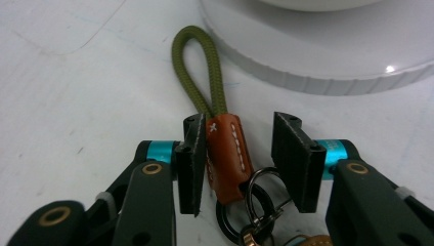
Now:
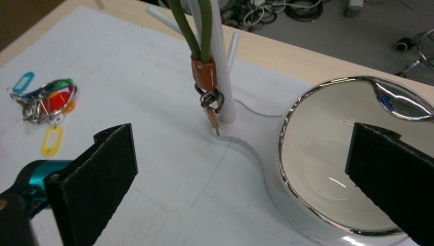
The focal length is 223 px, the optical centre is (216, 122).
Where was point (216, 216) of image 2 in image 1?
[114, 56]
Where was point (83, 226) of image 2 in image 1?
on the gripper
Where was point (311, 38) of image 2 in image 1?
out of view
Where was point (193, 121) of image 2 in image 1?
out of view
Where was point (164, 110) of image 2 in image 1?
out of view
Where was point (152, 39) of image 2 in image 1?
out of view
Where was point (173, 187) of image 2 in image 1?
[64, 25]
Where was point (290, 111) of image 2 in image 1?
out of view
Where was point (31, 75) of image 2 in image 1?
out of view
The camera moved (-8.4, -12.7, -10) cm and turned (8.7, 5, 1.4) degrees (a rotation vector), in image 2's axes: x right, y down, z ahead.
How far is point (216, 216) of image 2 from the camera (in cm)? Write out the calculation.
Match in image 1: (114, 56)
Lens distortion: small
Without the rotation = (114, 56) rotated by (-8.7, -5, -1.4) degrees = (92, 92)
Shift in x = 92 - 216 = -124 px
Pixels from centre = 92 - 216 = -124 px
Depth = (focal length × move right - pixels from centre × move ahead) / shift = (223 × (-8.4) - (-124) × (-10)) / (-124) = (-1873.2 - 1240) / (-124) = -3113.2 / (-124) = 25.1 cm
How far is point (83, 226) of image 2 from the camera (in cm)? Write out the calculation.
Match in image 1: it moves with the camera, so can't triangulate
Depth ≈ 6.0 cm
